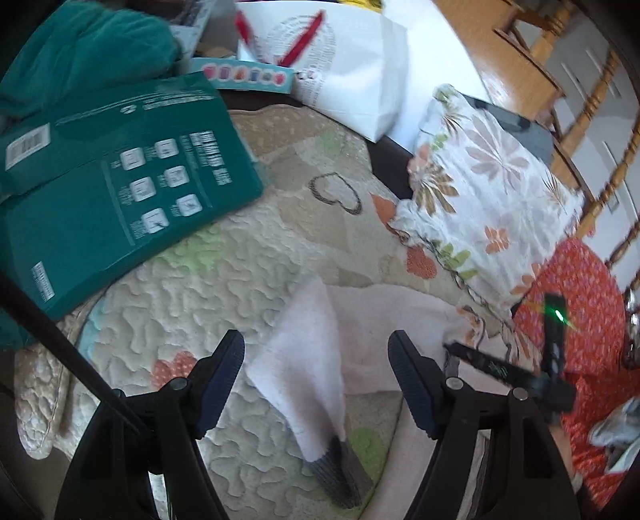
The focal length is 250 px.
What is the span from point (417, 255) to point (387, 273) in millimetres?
119

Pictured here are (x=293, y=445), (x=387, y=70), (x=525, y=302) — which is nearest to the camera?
(x=293, y=445)

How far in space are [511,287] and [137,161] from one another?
69.5cm

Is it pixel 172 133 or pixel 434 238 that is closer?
pixel 172 133

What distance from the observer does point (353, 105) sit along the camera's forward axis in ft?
1.48

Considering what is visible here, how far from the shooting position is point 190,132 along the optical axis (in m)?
0.21

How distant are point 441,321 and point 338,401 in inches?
10.14

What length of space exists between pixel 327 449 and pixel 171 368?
0.451 ft

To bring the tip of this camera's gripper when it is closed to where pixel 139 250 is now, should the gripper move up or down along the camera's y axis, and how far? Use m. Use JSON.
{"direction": "up", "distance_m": 0.051}

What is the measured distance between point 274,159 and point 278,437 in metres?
0.39

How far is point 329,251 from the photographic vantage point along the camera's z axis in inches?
12.92

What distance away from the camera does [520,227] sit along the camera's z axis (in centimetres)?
39.7

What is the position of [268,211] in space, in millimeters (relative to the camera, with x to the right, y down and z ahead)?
(-62, -73, 307)

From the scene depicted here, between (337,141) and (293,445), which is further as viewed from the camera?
(337,141)

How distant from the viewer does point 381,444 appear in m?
0.20

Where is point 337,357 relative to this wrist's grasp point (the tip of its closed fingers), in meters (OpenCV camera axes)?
(0.017, 0.037, 0.059)

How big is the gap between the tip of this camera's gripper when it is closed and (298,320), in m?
0.07

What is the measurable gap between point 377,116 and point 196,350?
0.57 metres

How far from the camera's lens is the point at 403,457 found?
192 mm

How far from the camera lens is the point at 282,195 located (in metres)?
0.34

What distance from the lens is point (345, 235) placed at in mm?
366

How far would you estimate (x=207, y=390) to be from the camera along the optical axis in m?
0.07

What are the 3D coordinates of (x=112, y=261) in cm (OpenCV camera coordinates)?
(-16.9, -0.6, 15.3)

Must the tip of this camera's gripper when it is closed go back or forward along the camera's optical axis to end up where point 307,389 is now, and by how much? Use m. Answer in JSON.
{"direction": "forward", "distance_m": 0.047}

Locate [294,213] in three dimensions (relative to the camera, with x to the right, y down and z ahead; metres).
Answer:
(-0.030, -0.076, 0.332)

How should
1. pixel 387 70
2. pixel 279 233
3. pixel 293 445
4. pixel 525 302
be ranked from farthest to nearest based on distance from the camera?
pixel 525 302
pixel 387 70
pixel 279 233
pixel 293 445

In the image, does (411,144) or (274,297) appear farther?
(411,144)
